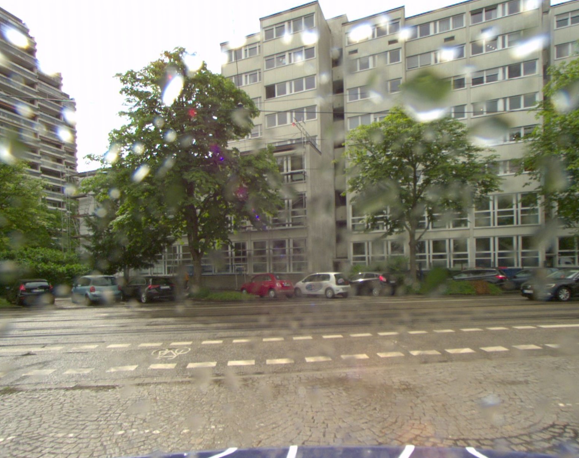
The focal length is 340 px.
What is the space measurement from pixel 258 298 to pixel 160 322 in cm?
946

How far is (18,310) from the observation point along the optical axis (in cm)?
1696

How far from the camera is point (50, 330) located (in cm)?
1065

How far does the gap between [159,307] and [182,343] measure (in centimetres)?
993

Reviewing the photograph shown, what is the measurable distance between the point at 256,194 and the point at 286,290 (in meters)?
6.40

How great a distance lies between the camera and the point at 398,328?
9.57 meters

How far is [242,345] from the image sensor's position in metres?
8.00

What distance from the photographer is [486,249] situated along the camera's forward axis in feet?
114

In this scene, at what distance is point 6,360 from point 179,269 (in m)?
25.8

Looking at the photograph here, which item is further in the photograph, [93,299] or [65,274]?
[65,274]

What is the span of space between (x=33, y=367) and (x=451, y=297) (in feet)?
60.3

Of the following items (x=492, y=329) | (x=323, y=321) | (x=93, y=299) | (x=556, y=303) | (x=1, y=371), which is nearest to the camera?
(x=1, y=371)

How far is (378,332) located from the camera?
899 centimetres

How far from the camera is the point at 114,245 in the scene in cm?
2262

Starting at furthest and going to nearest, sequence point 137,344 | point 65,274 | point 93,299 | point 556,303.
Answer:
point 65,274 → point 93,299 → point 556,303 → point 137,344

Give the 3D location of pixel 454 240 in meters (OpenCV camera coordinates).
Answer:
(15.40, 1.10, 31.96)

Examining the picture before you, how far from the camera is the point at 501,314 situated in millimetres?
11709

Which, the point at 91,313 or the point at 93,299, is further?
the point at 93,299

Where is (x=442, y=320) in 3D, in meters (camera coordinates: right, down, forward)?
(4.84, 2.91, 10.55)

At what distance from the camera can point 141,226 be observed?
20.0 m

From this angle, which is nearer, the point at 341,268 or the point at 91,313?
the point at 91,313

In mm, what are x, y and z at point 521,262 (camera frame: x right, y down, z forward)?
(20338, 3005, 29700)

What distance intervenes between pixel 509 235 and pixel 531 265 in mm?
3096
